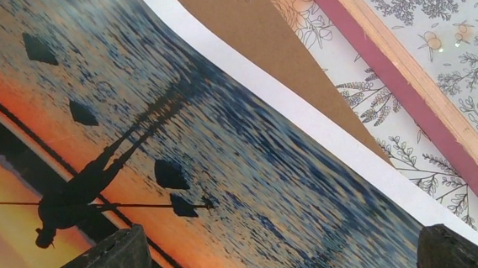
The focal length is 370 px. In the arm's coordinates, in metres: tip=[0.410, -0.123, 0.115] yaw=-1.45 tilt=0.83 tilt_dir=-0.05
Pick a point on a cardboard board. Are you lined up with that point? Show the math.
Cardboard board: at (236, 8)
Where the gripper would land if lowered straight down: (247, 254)
Gap right in the image ~ -0.011 m
Gap up in the image ~ 0.150 m
Image right, in the arm's axes = (cos(yaw), sin(yaw)) = (cos(-1.45), sin(-1.45)) = (0.121, -0.993)
Image up, in the arm's axes = (-sin(yaw), cos(yaw)) = (0.993, 0.121)
Move = gap right * image right + gap up * image up = -0.011 * (0.121, -0.993) + 0.150 * (0.993, 0.121) = (0.148, 0.029) m
New position = tip + move = (0.410, -0.123) + (0.148, 0.029) = (0.558, -0.094) m
Length of the move = sqrt(0.148**2 + 0.029**2) = 0.151 m
Lined up (within 0.02 m)? 0.151 >= 0.02, so no
